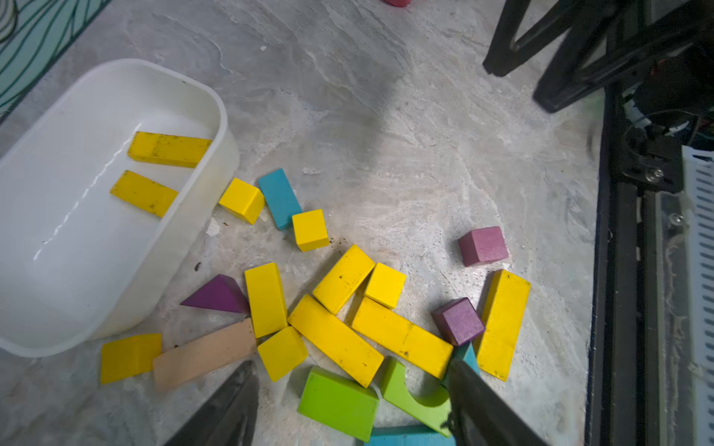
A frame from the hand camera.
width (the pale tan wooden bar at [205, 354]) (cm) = 3.0
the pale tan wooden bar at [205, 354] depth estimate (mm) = 221
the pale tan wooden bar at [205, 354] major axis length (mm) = 90
